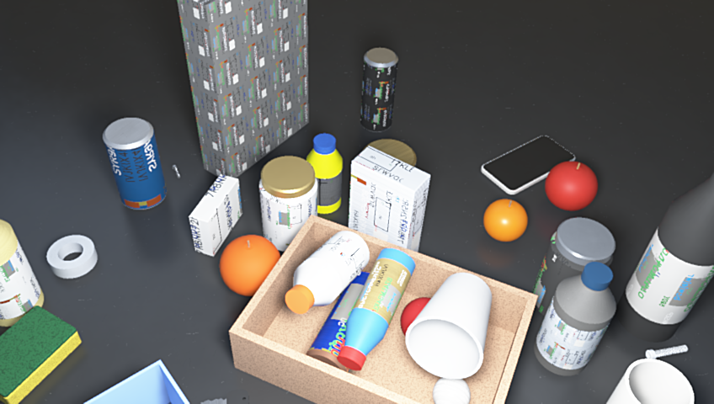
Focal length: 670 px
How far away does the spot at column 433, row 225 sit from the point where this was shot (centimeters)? In camera coordinates, the spot at column 433, row 225 has a depth of 96.6 centimeters.
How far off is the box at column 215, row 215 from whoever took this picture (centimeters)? The box at column 215, row 215 lies at roughly 87.8 centimeters from the camera.
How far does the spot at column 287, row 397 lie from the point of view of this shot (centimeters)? Looking through the camera, the spot at column 287, row 397 is about 76.4 centimeters away.
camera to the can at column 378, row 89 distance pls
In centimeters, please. Looking through the camera, the can at column 378, row 89 is about 104.6 centimeters away.
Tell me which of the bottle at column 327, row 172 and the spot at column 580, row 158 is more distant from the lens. Of the bottle at column 327, row 172 and the spot at column 580, row 158, the more distant from the viewpoint is the spot at column 580, row 158.
